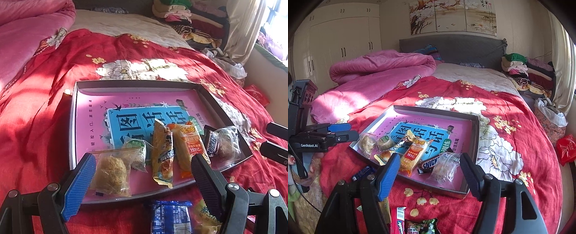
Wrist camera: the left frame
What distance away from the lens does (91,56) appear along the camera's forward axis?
0.412 m

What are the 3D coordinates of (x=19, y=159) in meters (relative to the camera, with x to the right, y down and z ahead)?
(-0.189, 0.065, 0.170)

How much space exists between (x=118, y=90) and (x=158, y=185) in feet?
0.679

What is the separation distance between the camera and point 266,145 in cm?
13.6

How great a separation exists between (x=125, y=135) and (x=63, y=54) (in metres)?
0.335

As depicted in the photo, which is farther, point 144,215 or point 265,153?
point 144,215

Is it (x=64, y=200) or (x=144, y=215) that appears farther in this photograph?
(x=144, y=215)

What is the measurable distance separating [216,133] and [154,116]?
0.123 metres

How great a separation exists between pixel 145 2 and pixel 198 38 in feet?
2.752

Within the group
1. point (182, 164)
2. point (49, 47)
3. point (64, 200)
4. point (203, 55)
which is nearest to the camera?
point (64, 200)

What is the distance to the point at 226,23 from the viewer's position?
1455 mm

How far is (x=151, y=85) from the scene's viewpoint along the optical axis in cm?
33.9

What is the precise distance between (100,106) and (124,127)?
65 mm

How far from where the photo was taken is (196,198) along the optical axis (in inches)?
7.59

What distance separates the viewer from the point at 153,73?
0.406 m

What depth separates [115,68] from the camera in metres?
0.402

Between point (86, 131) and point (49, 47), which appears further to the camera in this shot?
point (49, 47)

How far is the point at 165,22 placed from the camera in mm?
1457

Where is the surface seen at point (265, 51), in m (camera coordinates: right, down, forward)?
(1.393, -0.744, 1.220)

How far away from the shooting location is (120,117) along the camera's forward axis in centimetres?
27.3

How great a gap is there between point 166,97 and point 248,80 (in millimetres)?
1689

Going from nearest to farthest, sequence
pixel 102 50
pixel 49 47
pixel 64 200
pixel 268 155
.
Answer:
pixel 64 200
pixel 268 155
pixel 49 47
pixel 102 50

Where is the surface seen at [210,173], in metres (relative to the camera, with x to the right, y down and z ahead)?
(0.042, 0.036, 0.085)
